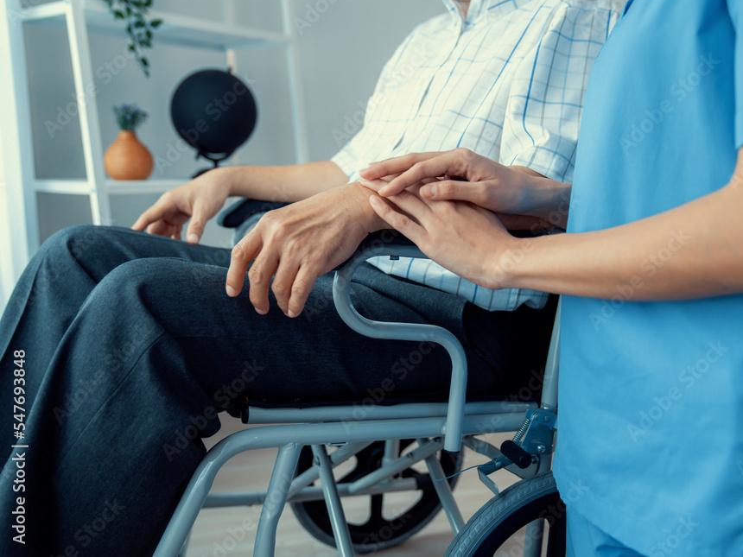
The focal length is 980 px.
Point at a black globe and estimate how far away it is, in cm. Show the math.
Location: (213, 112)
Edges: (193, 73), (233, 151)
Size in the image = sqrt((233 - 193)^2 + (151 - 73)^2) = 88 px
Physical size ≈ 23.1 cm
Depth = focal length * physical size / size in the image = 980 * 23.1 / 88 = 257.2 cm
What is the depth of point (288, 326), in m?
1.35
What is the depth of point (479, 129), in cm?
161.6
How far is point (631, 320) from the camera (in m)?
1.19
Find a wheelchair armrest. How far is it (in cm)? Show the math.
Location: (405, 330)
Edges: (357, 249), (460, 446)
Size in the image = sqrt((460 - 357)^2 + (446 - 249)^2) = 222 px
Physical size ≈ 30.3 cm
Depth = focal length * physical size / size in the image = 980 * 30.3 / 222 = 133.8 cm
